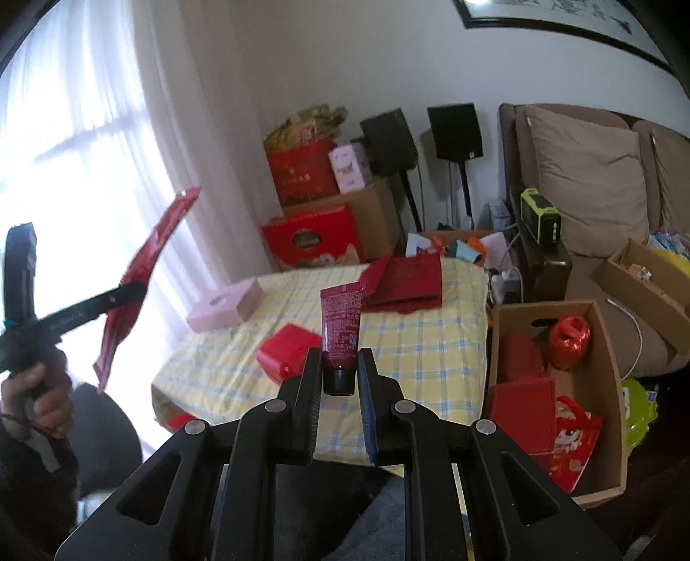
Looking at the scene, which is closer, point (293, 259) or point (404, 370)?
point (404, 370)

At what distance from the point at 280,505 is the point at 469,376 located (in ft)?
0.93

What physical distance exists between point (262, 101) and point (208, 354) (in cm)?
99.0

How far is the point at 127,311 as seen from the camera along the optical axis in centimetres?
19.7

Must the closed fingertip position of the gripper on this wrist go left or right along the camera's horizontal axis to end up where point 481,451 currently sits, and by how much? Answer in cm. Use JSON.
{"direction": "right", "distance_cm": 3.8}

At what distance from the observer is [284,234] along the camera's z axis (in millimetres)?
918

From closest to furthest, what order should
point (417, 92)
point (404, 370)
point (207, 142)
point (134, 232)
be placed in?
point (404, 370) → point (134, 232) → point (207, 142) → point (417, 92)

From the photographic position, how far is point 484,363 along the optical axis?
0.31m

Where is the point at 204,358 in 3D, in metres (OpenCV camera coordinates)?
(-0.263, 0.143, 0.463)

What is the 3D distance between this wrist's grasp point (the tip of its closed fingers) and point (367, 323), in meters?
0.29

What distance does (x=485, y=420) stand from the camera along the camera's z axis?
2.62 inches

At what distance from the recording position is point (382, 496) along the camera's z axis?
0.23 meters

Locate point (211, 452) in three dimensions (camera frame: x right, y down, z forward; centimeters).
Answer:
(-3.8, 5.0, 6.2)

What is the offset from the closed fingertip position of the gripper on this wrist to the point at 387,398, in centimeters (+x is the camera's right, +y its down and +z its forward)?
(1.6, 0.3, -4.2)

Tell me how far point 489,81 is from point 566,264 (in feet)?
2.93

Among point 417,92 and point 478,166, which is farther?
point 478,166

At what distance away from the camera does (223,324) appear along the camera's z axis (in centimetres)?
54.0

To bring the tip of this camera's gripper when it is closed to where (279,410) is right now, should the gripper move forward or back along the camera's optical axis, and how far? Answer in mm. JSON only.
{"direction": "back", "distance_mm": 53}

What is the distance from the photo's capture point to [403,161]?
842 mm

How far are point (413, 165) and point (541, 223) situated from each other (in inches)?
20.97

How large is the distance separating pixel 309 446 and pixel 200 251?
2.407 ft

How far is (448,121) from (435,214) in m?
0.50

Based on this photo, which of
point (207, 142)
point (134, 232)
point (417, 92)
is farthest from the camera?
point (417, 92)

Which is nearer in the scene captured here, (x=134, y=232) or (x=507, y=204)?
(x=134, y=232)

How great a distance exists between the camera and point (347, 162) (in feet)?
2.78

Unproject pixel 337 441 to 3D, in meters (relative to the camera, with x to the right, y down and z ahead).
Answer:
(-0.001, 0.170, 0.256)

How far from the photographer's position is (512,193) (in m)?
0.79
